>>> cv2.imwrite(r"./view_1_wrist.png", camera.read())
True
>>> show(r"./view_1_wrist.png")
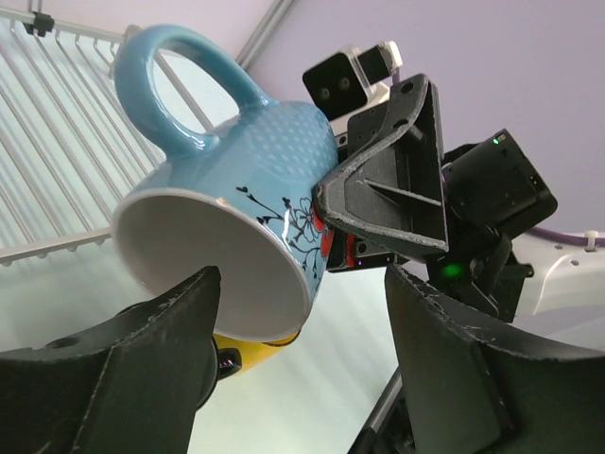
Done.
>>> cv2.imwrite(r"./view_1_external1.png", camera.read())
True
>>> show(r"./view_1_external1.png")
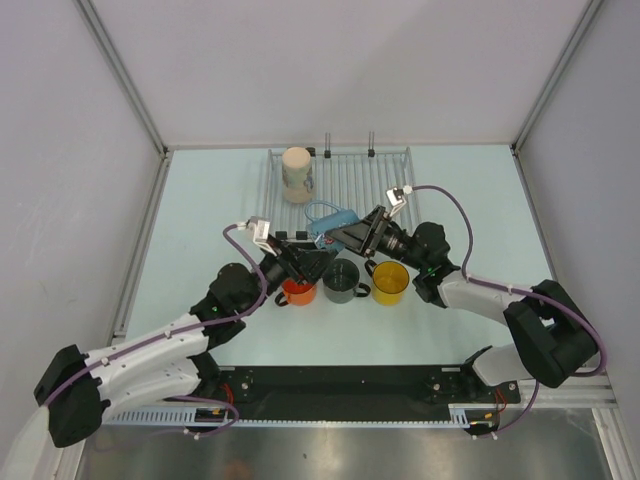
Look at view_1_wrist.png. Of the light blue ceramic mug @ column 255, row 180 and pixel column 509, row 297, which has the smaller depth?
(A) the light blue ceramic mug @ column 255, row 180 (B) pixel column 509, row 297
(A) the light blue ceramic mug @ column 255, row 180

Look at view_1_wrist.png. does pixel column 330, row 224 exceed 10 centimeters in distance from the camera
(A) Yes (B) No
(A) Yes

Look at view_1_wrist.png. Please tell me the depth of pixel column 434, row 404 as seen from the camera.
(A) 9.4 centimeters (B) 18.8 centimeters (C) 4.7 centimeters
(A) 9.4 centimeters

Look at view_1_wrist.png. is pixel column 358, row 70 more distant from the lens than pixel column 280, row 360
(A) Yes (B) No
(B) No

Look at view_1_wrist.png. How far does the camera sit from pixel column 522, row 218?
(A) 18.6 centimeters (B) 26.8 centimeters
(B) 26.8 centimeters

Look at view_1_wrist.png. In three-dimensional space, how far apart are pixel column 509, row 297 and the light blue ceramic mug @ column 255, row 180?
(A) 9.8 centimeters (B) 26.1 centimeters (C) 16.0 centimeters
(B) 26.1 centimeters

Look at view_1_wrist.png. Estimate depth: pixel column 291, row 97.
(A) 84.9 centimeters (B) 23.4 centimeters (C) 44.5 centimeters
(A) 84.9 centimeters

